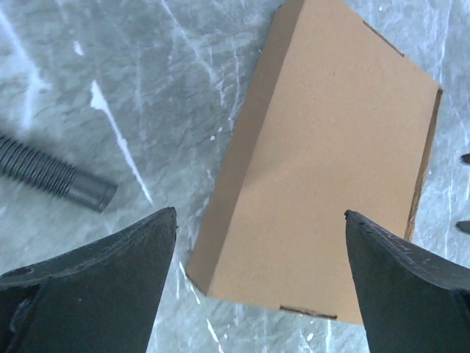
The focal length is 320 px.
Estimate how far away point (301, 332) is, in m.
0.325
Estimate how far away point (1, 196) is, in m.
0.206
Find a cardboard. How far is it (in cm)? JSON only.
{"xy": [329, 151], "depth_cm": 26.4}
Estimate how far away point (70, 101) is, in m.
0.226
